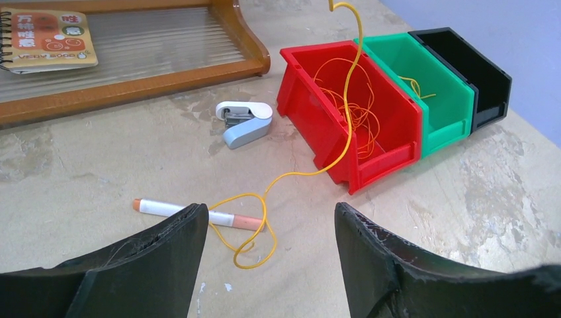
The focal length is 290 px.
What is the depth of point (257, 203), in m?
0.299
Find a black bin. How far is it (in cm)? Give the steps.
Position in the image: (487, 79)
Edge pixels: (442, 28), (500, 119)
Size in pixels = √((500 - 442)² + (119 - 28)²) = 108 px
Physical size ≈ 18.4 cm
Distance from the camera = focal length × physical size / size in pixels = 290 × 18.4 / 108 = 49.4 cm
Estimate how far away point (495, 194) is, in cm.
40.1
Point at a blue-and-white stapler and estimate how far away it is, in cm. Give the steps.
Position in the image: (246, 116)
Edge pixels: (225, 126), (272, 112)
Size in pixels = √((272 - 225)² + (126 - 112)²) = 49 px
Physical size ≈ 5.8 cm
Distance from the camera = focal length × physical size / size in pixels = 290 × 5.8 / 49 = 34.3 cm
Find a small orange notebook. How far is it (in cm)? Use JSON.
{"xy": [45, 44], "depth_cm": 31.1}
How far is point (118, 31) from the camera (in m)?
0.393
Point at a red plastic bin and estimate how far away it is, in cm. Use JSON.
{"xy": [306, 105], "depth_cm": 33.3}
